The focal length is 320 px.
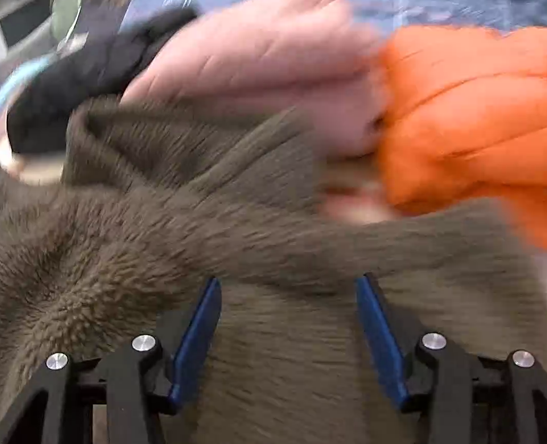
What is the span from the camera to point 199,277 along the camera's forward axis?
14.1cm

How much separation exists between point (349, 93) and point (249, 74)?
0.074 m

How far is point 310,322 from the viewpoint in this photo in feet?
0.416

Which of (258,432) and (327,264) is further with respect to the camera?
(327,264)

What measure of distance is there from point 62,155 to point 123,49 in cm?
13.8

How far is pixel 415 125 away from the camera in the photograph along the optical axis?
18.1 cm

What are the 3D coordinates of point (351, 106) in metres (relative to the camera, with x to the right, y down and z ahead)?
(0.056, -0.082, 0.213)

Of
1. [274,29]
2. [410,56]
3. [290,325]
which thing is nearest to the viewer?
[290,325]

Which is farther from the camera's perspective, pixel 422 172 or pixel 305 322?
pixel 422 172

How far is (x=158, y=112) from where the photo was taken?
0.217 m

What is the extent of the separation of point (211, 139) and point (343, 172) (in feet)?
0.327

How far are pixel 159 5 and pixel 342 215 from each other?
1.008m

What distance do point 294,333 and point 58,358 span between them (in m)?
0.088

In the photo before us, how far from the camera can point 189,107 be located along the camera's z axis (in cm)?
22.3

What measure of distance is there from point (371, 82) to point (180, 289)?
20.3 cm

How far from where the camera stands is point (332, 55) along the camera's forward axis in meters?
0.195

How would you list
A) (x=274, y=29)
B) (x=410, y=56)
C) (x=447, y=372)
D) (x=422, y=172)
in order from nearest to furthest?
(x=447, y=372), (x=422, y=172), (x=274, y=29), (x=410, y=56)

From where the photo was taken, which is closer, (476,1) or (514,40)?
(514,40)

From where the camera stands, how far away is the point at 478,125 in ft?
0.509

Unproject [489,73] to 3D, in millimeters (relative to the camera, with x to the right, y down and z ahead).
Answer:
(155, -105, 172)

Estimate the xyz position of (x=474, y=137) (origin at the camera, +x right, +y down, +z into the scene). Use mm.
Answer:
(117, -48, 155)

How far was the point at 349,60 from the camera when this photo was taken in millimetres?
198

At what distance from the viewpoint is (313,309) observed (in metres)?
0.131
